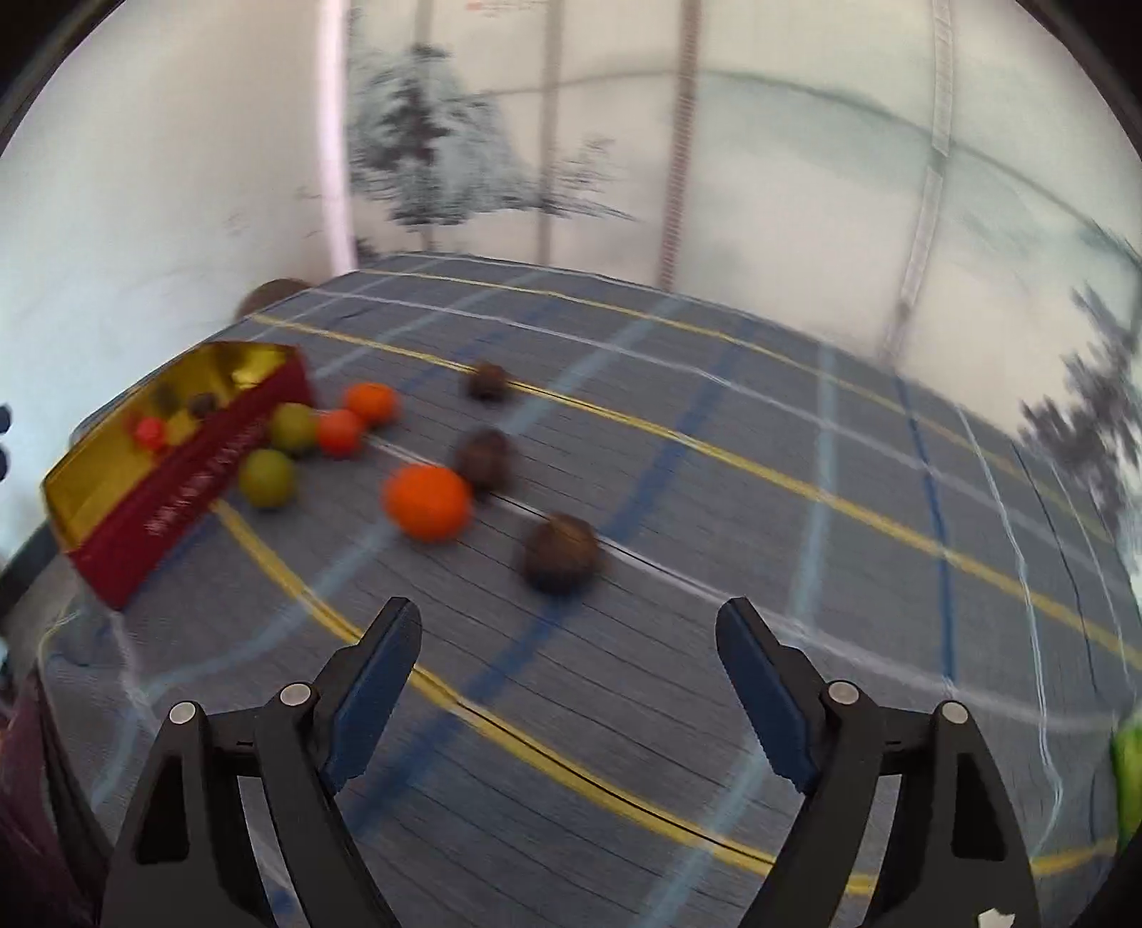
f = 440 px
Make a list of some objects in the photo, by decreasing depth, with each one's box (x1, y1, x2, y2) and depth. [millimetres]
1. dark brown round fruit: [467, 361, 509, 403], 306 mm
2. dark brown round fruit: [186, 392, 218, 421], 275 mm
3. orange fruit: [343, 383, 399, 428], 270 mm
4. orange fruit: [316, 410, 365, 458], 246 mm
5. green round fruit: [269, 403, 317, 457], 242 mm
6. dark brown round fruit: [453, 428, 513, 497], 231 mm
7. green round fruit: [238, 448, 296, 509], 209 mm
8. orange fruit: [382, 464, 472, 543], 201 mm
9. dark brown round fruit: [521, 513, 602, 596], 188 mm

